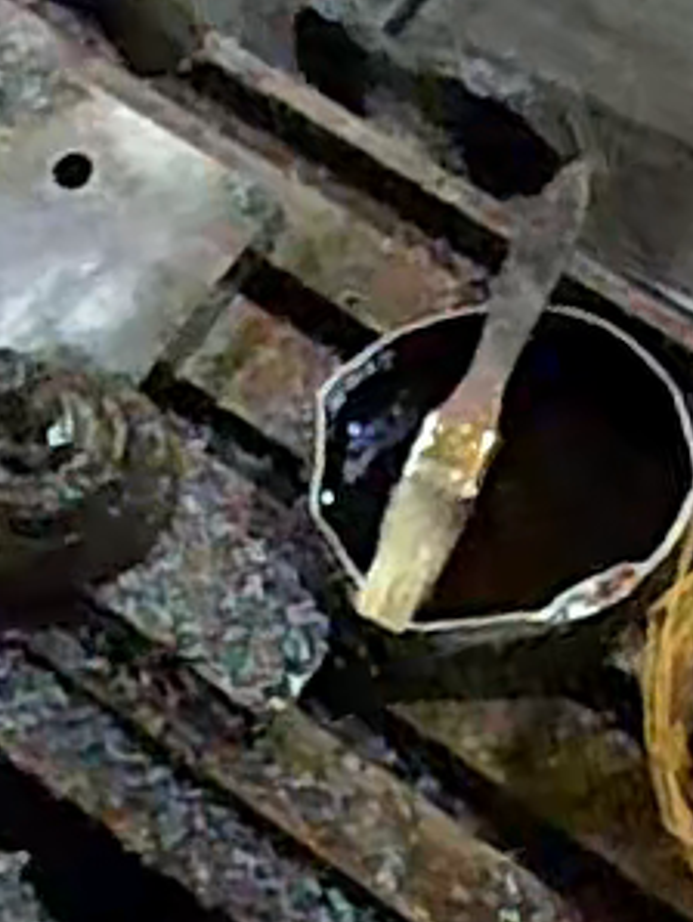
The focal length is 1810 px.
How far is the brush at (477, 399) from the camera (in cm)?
51.4
